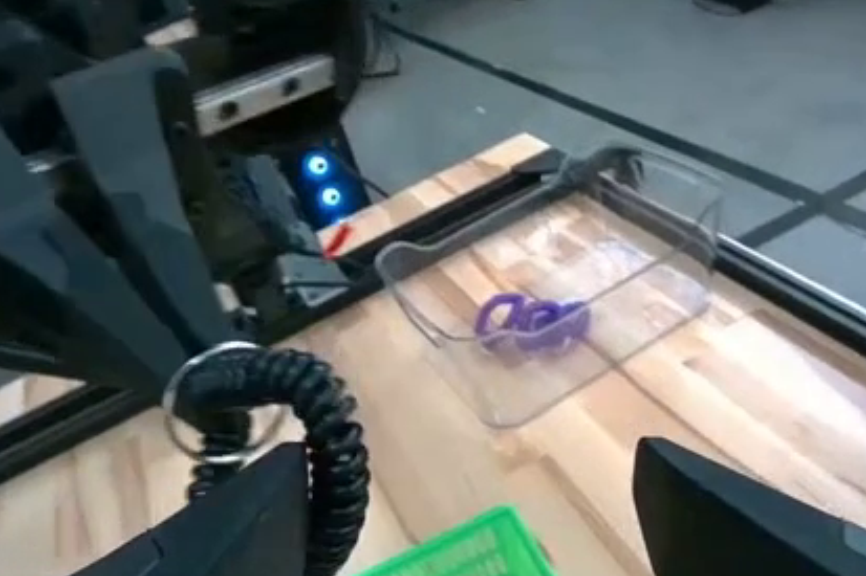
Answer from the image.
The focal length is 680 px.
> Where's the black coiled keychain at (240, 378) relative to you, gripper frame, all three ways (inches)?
1.7 inches to the left, 0.4 inches up and 0.7 inches forward
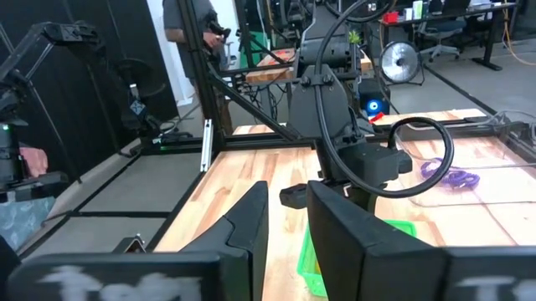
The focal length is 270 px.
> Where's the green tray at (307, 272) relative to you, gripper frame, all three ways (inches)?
1.6 inches to the right, 8.4 inches down and 6.7 inches forward
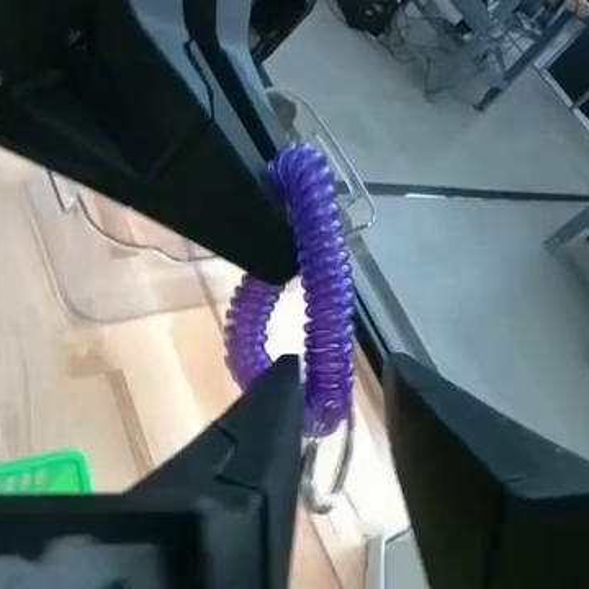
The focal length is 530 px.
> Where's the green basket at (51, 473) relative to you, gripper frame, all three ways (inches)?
5.6 inches to the left, 5.2 inches down and 5.1 inches forward
